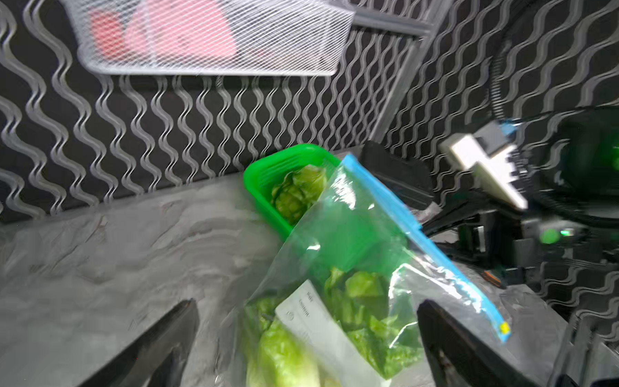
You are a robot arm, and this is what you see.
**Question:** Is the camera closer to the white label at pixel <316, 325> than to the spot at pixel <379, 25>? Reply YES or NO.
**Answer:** YES

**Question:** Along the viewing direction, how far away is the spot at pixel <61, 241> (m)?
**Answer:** 0.418 meters

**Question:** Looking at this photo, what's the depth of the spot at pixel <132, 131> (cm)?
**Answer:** 44.7 centimeters

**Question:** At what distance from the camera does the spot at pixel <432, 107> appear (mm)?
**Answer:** 768 millimeters

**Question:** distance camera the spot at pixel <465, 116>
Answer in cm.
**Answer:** 69.0 centimeters

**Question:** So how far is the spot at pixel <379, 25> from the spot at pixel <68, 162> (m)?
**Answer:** 0.751 meters

